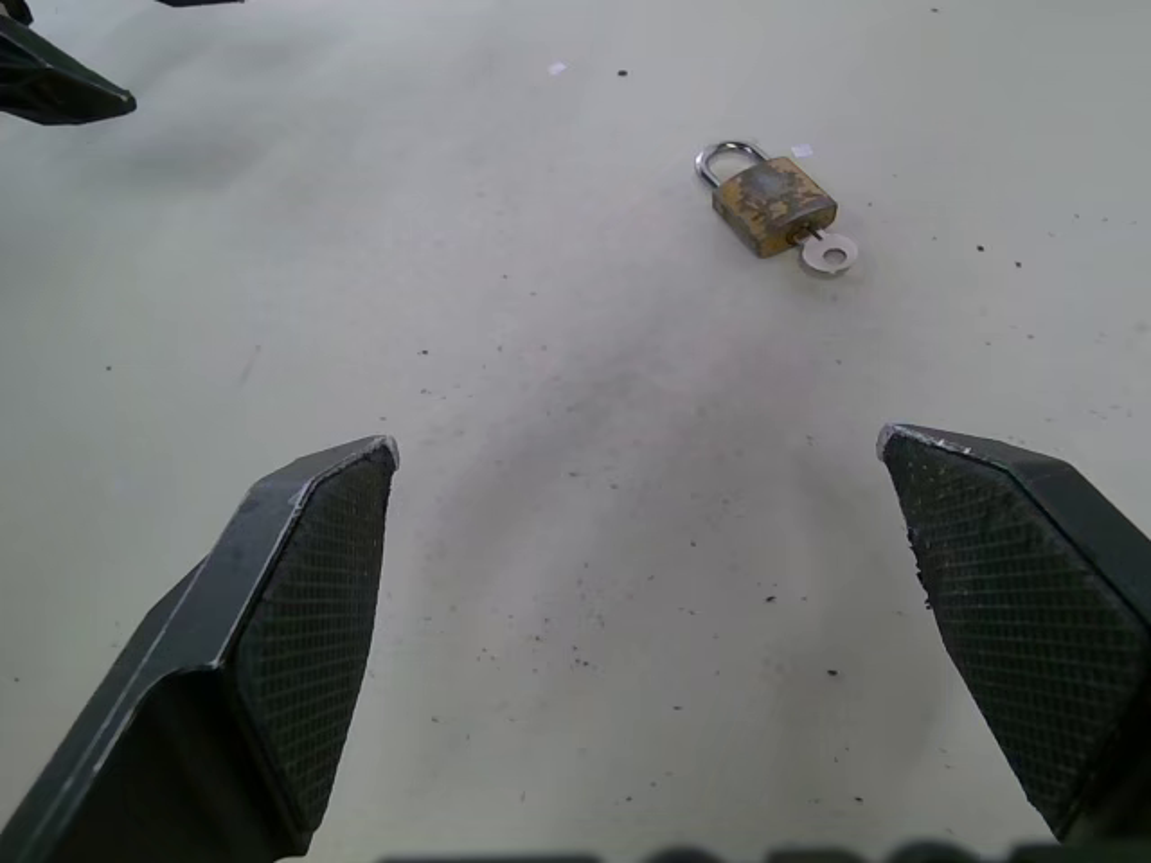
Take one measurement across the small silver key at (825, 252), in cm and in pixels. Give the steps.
Physical span ≈ 1.3 cm
Opposite edges: (801, 247), (855, 260)
Span in the image = √((855 - 801)² + (260 - 247)²) = 56 px
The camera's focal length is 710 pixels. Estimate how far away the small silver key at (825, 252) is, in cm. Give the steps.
Depth = focal length × physical span / span in the image = 710 × 1.3 / 56 = 16.5 cm
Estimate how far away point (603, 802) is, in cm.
12.0
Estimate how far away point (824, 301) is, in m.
0.165
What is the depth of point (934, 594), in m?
0.089
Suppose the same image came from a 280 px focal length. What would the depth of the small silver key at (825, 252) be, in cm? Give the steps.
Depth = focal length × physical span / span in the image = 280 × 1.3 / 56 = 6.5 cm
